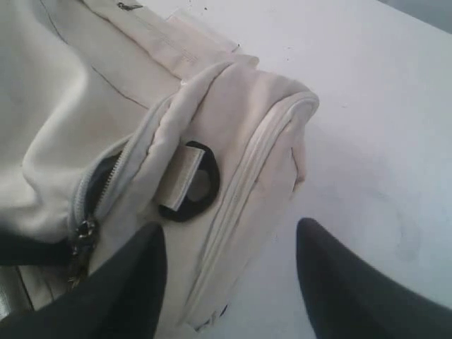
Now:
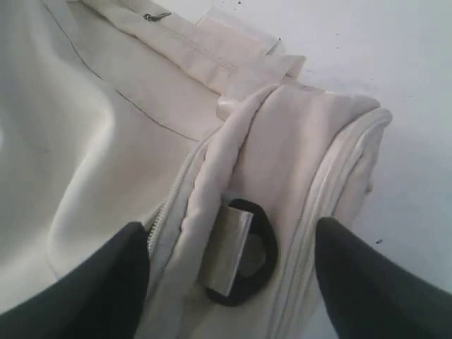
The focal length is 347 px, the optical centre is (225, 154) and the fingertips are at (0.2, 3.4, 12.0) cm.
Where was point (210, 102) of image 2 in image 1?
[172, 85]
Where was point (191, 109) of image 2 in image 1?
[153, 90]
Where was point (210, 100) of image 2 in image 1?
[173, 83]
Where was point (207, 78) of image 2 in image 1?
[172, 65]
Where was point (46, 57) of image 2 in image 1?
[26, 22]
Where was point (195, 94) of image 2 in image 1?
[158, 77]
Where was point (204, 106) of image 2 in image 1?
[166, 87]
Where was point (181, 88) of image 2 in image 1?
[145, 70]
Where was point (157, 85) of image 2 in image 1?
[123, 64]
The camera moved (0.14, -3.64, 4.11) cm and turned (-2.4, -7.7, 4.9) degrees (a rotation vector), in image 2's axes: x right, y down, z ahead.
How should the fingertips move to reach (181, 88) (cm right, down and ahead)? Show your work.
Match in image 1: (145, 70)
Lens distortion: small
With the camera's turn undone = (145, 70) rotated by (2.4, 7.7, -4.9) degrees = (185, 62)
Disparity in y = 62 - 88 = -26 px
Pixels from centre = 62 - 154 = -92 px
Depth = (focal length * move down - pixels from centre * move ahead) / disparity = (347 * (-3.64) - (-92) * 4.11) / (-26) = (-1263.08 - (-378.12)) / (-26) = -884.96 / (-26) = 34.0 cm
Right of the camera = (x - centre x) * depth / focal length = (181 - 225) * 34.0 / 347 = -4.3 cm
Down from the camera = (y - centre y) * depth / focal length = (88 - 154) * 34.0 / 347 = -6.5 cm
From the fingertips = (right, down, depth) - fingertips = (-4.3, -6.5, 34.0) - (0.2, 3.4, 12.0) = (-4.5, -9.9, 22.0) cm
Is that point where the fingertips would close? no
